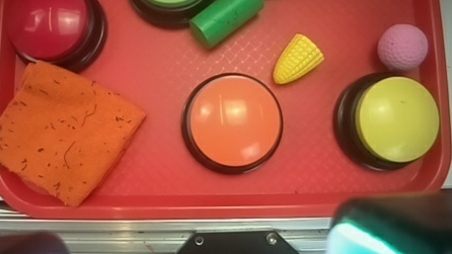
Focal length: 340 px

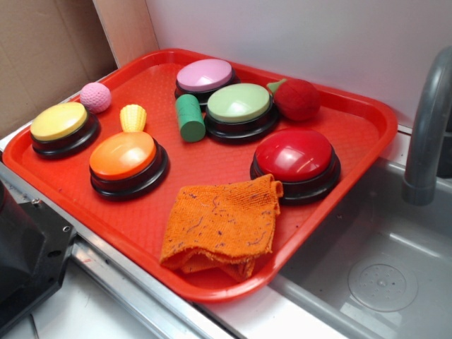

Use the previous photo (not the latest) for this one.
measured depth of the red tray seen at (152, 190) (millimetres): 307
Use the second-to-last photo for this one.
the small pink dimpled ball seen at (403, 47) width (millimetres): 42
